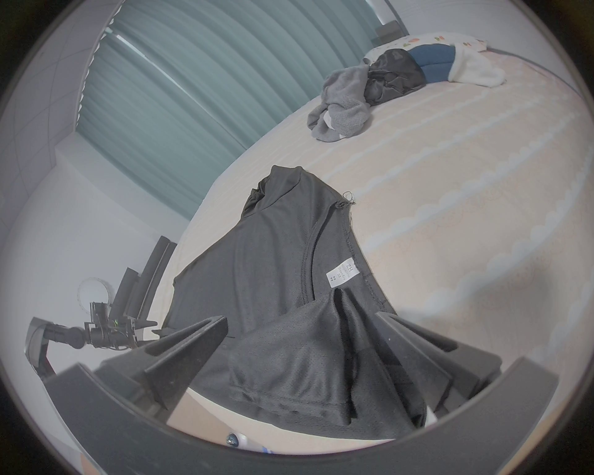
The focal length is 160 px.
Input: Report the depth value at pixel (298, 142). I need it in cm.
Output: The camera is 46.5 cm from pixel (298, 142).
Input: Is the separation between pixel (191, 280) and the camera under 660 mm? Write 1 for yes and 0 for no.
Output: 1
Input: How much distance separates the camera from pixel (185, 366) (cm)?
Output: Looks like 4.8 cm.
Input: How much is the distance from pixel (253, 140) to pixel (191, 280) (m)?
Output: About 1.485 m, straight-line.
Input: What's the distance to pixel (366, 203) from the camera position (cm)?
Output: Roughly 18.1 cm.
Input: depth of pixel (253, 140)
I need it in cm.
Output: Roughly 140.7 cm.
